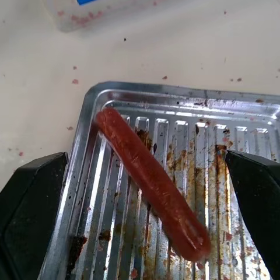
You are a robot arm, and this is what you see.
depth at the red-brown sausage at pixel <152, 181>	12.3 cm
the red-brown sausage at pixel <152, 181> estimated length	10.0 cm
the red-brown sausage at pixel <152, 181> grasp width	1.7 cm
